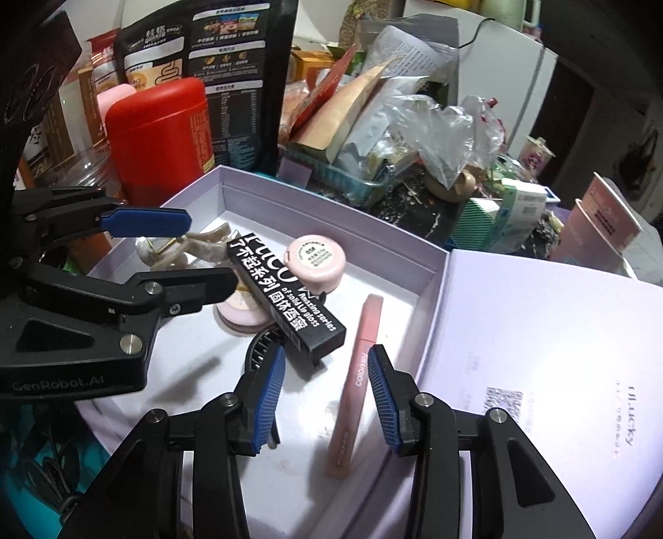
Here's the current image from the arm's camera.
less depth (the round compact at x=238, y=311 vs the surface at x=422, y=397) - the surface at x=422, y=397
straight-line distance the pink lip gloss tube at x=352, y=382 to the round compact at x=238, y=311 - 9.2 cm
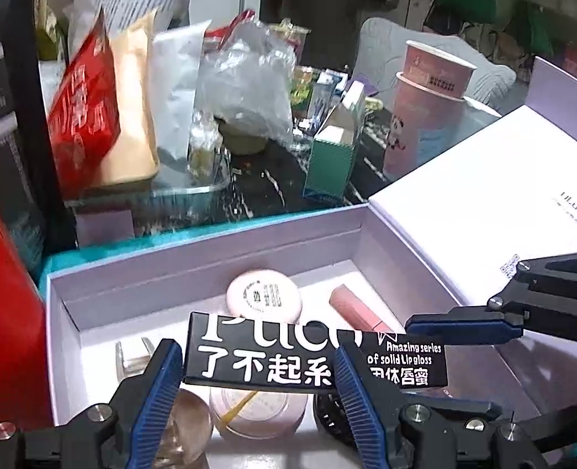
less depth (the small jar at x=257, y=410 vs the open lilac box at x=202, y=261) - the small jar
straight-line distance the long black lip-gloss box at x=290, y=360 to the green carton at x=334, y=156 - 24.5 cm
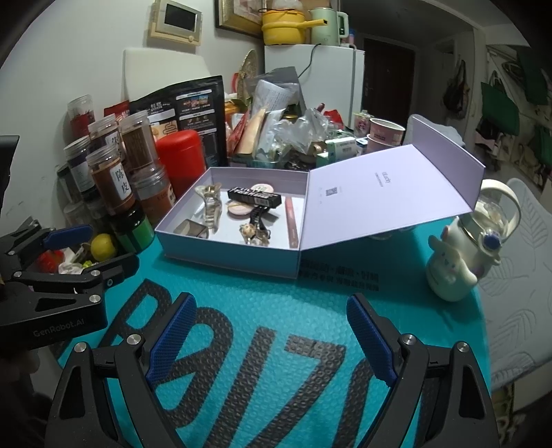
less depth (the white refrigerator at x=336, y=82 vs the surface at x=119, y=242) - the surface at x=119, y=242
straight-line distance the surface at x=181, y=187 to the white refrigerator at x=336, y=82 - 93.3 cm
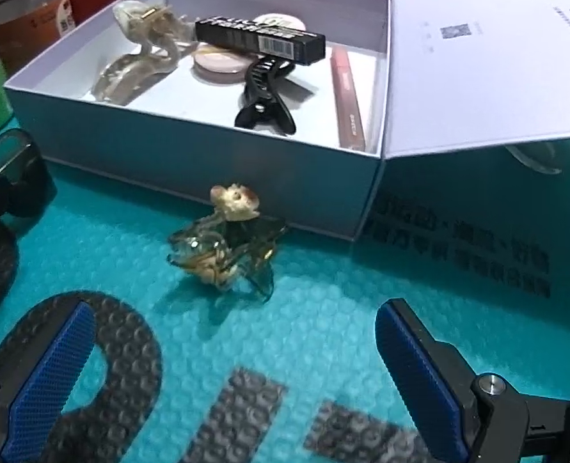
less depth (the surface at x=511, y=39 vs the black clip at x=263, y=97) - the surface at x=511, y=39
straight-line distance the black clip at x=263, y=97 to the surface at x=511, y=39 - 15.9 cm
